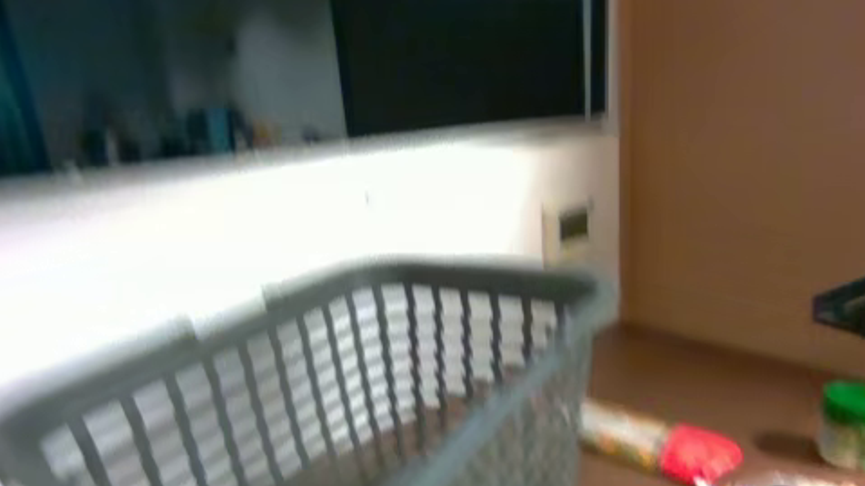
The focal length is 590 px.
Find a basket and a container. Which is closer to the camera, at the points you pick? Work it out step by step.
Basket: pixel (320, 452), depth ≈ 60.6 cm
Container: pixel (858, 405), depth ≈ 66.8 cm
Compare the depths: 60.6 < 66.8
Answer: basket
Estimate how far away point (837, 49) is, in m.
0.801
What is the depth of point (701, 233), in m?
1.029
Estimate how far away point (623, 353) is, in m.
1.087
